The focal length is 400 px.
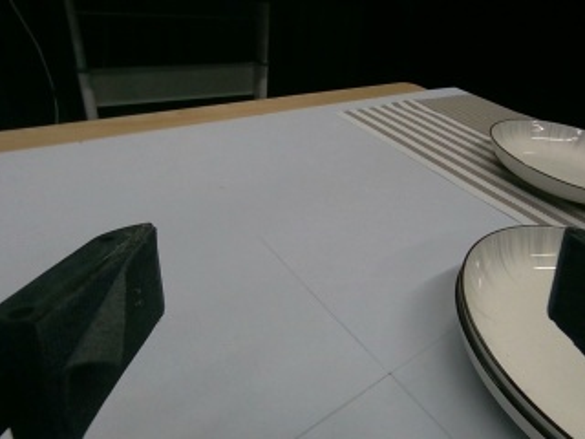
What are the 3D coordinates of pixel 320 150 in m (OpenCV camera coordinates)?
(0.031, -0.074, 0.429)

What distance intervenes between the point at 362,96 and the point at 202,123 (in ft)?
0.914

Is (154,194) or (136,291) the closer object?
(136,291)

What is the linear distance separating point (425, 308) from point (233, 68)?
1.670 m

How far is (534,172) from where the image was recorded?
0.376 metres

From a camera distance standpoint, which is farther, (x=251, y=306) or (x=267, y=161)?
(x=267, y=161)

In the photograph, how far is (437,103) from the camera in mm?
598

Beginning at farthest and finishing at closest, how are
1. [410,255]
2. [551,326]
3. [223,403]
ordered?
[410,255], [551,326], [223,403]

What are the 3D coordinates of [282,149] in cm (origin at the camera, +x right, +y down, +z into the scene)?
(-1.0, -7.5, 42.4)

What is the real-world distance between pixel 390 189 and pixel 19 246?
297mm

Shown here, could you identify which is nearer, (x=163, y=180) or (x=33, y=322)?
(x=33, y=322)

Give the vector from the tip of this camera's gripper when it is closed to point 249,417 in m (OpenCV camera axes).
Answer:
(-0.036, 0.085, 0.074)

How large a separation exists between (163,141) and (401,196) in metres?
0.246

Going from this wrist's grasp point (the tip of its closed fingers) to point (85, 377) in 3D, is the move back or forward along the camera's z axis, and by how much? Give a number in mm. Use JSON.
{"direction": "back", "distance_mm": 50}

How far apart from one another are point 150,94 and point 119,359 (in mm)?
1756

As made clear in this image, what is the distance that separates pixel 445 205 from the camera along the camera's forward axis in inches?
14.14

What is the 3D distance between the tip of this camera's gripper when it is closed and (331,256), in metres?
0.177

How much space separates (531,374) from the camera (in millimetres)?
207

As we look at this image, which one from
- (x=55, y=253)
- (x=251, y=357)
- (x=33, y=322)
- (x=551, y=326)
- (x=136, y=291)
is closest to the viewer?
(x=33, y=322)

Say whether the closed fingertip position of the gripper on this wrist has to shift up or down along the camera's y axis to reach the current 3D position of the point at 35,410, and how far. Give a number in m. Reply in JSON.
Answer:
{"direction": "down", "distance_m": 0.019}

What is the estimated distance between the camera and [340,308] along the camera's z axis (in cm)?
24.8

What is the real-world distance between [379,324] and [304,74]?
1649 millimetres

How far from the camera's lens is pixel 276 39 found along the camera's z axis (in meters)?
1.691

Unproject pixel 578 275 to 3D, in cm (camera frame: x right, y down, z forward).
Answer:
(6.1, 1.2, 8.0)

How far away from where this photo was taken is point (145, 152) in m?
0.392

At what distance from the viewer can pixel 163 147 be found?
0.405 m

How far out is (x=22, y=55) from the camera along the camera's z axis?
54.86 inches
